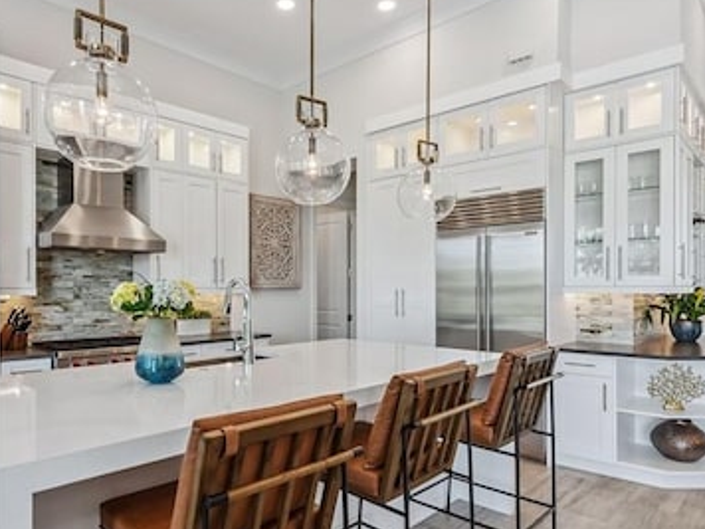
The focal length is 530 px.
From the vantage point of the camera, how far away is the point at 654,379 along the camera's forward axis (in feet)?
13.0

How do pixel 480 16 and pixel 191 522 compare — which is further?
pixel 480 16

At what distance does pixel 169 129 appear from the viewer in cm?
474

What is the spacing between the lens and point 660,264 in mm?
4184

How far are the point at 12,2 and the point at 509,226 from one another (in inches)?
170

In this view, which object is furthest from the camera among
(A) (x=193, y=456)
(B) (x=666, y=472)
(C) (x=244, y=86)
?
(C) (x=244, y=86)

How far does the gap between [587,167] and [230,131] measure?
3.21 meters

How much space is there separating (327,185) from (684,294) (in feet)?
10.8

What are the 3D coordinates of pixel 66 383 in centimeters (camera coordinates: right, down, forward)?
(-117, 48, 202)

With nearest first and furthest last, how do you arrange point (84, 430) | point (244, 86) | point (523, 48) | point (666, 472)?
point (84, 430), point (666, 472), point (523, 48), point (244, 86)

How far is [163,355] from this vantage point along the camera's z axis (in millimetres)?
2016

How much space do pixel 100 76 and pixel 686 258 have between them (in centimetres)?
409

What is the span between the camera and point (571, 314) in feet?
15.2

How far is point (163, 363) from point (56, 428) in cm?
69

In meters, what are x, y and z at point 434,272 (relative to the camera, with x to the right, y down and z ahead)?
(0.69, 0.09, 4.83)

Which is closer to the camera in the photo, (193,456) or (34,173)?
(193,456)

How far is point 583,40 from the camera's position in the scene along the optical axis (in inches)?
179

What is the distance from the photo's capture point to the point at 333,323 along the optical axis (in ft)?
21.5

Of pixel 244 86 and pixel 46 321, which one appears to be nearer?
pixel 46 321

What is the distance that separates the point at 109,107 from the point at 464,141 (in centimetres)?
333

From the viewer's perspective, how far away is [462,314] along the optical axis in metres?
4.61

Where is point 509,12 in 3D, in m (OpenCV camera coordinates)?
(1.23, -2.01, 4.62)

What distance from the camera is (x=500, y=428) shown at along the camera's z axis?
95.5 inches
